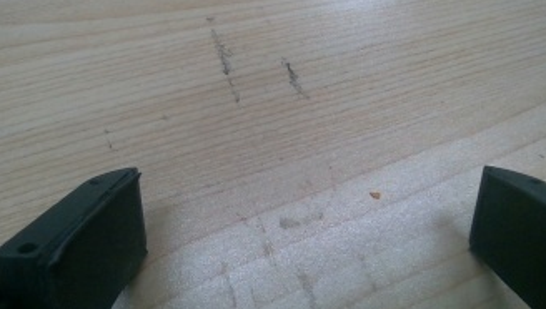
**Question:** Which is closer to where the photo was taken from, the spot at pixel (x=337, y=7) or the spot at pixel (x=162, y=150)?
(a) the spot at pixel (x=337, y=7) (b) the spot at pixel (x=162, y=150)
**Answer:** b

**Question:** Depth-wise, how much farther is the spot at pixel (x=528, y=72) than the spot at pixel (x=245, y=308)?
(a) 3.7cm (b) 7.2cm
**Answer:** a

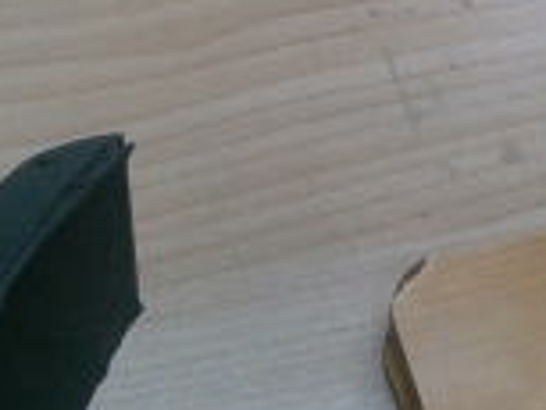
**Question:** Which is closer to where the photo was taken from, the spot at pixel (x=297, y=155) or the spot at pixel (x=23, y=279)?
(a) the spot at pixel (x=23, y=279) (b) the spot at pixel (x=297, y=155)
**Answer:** a

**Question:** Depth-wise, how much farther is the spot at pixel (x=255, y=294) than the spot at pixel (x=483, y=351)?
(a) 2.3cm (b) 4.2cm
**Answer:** a

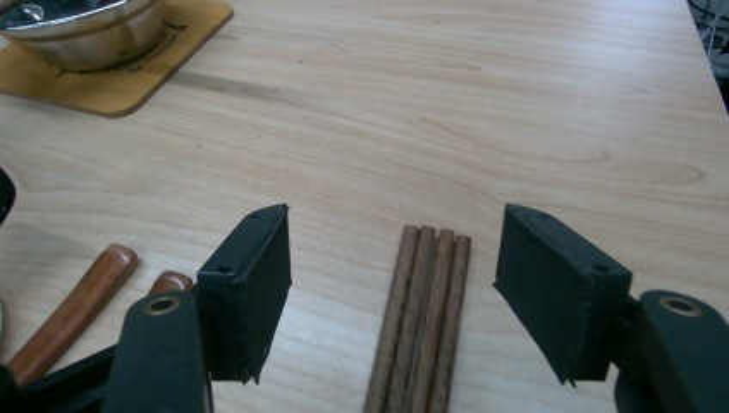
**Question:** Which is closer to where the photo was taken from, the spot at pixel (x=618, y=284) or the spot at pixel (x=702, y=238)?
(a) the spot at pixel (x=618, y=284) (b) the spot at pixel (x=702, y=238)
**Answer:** a

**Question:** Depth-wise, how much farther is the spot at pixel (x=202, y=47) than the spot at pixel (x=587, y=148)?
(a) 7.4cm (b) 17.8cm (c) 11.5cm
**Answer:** a

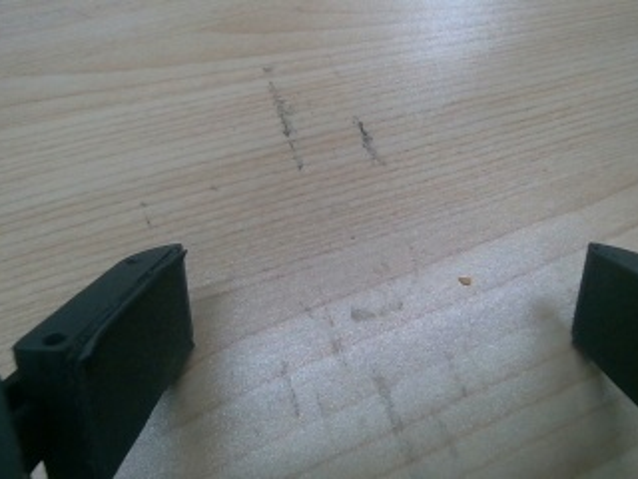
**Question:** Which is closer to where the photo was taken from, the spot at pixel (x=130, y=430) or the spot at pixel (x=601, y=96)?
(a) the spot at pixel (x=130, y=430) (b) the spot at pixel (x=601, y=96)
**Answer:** a

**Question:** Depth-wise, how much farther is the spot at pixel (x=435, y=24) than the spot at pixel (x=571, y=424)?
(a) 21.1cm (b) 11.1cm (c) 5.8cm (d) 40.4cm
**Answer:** c

